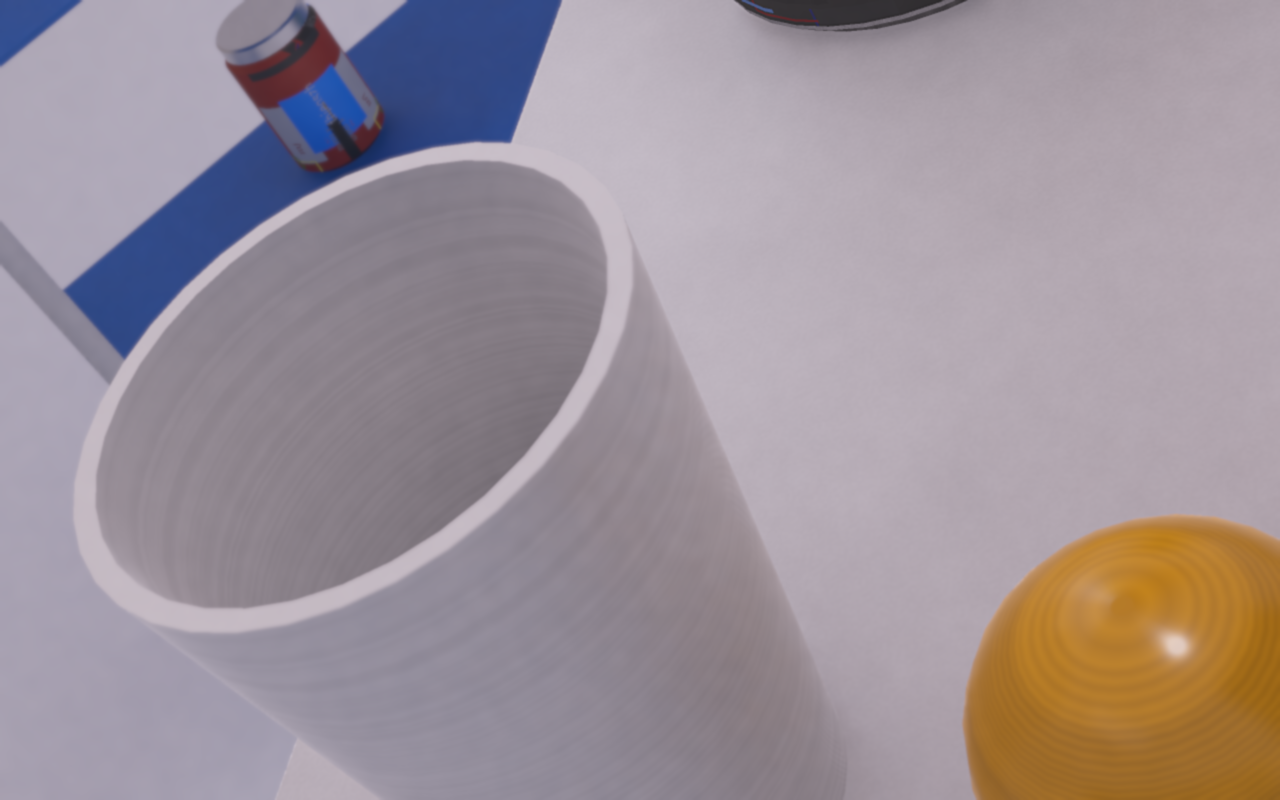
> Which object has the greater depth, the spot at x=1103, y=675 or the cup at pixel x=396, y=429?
cup at pixel x=396, y=429
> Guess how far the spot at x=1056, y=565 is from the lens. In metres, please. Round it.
0.24
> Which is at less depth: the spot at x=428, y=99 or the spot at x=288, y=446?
spot at x=288, y=446
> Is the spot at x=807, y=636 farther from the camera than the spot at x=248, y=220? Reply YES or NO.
NO
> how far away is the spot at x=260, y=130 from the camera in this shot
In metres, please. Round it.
1.72
